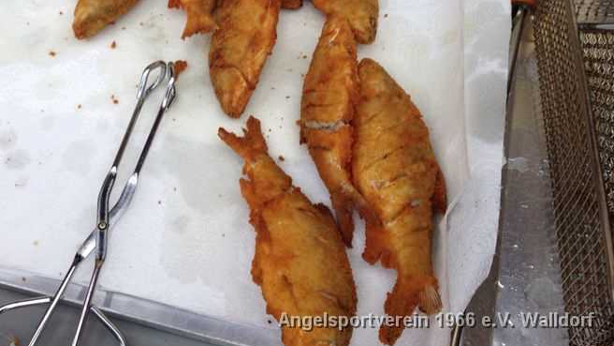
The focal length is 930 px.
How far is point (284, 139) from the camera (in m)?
0.795
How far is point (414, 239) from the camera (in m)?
0.686
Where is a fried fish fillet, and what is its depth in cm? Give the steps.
Location: (397, 191)
Edge pixels: (374, 62), (400, 335)
Span in pixels = sqrt((400 - 374)^2 + (335 - 62)^2) = 274 px
True span ≈ 21.0 cm
Depth = focal length * true span / span in pixels = 930 * 21.0 / 274 = 71.3 cm
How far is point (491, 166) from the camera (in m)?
0.711
